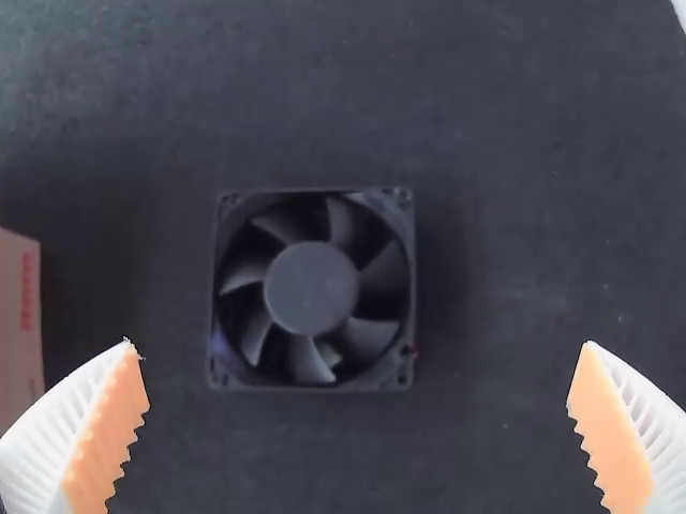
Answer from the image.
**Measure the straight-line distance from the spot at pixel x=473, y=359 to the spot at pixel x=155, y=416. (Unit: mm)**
167 millimetres

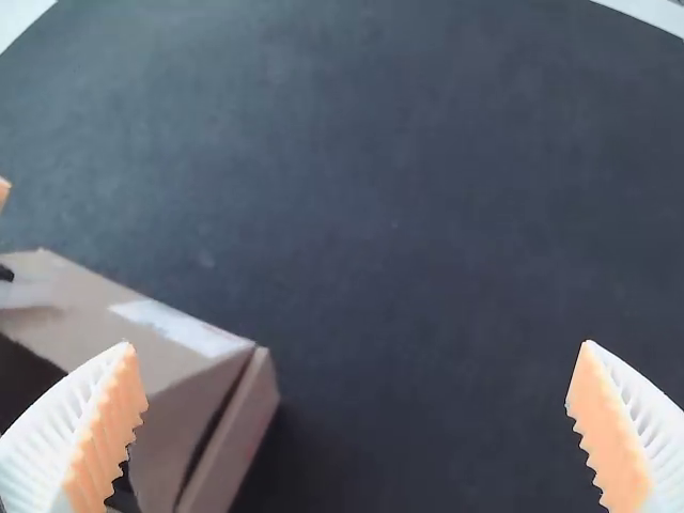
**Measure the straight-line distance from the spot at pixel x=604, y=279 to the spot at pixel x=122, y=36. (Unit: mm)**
600 millimetres

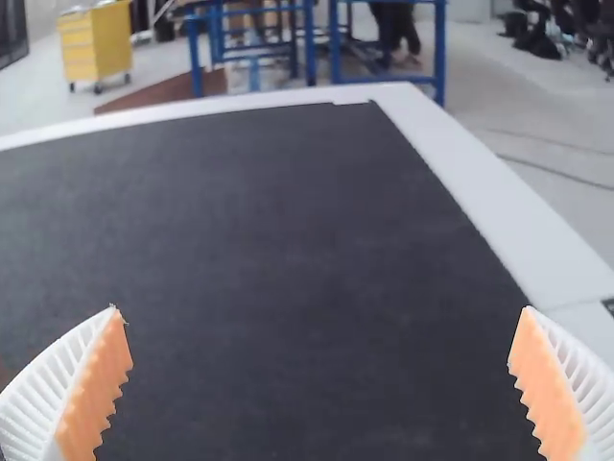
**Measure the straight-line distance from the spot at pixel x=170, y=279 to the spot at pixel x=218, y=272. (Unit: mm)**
46 millimetres

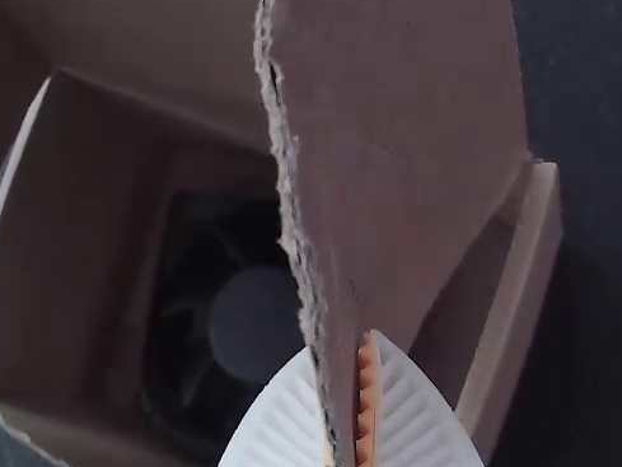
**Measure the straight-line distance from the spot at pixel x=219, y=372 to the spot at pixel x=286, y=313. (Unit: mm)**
34 millimetres

